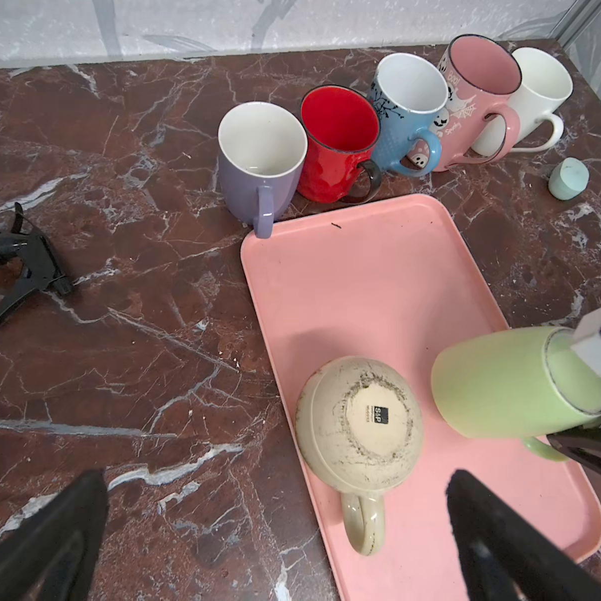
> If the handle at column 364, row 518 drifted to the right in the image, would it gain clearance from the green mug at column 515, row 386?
no
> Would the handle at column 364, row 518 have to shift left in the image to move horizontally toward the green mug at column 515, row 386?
no
